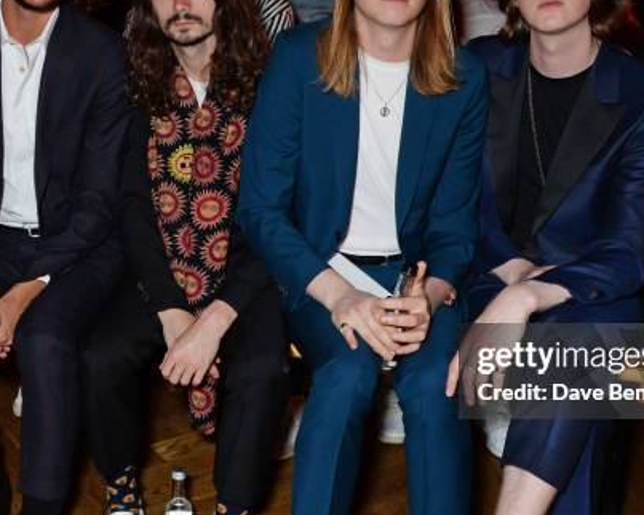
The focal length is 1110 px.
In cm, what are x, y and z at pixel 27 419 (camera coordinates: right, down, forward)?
(-62, 34, 239)

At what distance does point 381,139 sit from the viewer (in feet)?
8.17

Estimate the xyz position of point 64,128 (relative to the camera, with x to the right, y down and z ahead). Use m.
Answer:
(-0.60, -0.30, 2.61)

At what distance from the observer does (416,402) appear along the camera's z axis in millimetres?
2256

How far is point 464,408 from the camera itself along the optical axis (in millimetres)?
2275

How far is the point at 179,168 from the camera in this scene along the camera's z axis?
256 cm

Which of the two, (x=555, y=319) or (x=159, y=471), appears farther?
(x=159, y=471)

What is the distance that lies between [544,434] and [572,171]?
0.60 metres

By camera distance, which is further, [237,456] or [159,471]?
[159,471]

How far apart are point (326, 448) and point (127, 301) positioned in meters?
0.64

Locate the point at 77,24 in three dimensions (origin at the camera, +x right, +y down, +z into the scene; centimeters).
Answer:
(-58, -55, 265)

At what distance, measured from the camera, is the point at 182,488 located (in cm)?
265

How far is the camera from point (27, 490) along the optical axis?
2.37 meters

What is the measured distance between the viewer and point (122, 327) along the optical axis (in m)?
2.49

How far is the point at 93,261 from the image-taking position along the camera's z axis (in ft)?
8.58

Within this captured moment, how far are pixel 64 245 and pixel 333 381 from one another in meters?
0.75

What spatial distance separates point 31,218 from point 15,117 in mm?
241

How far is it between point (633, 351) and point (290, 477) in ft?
3.29

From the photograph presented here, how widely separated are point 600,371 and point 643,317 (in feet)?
0.99

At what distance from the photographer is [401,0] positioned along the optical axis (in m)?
2.39
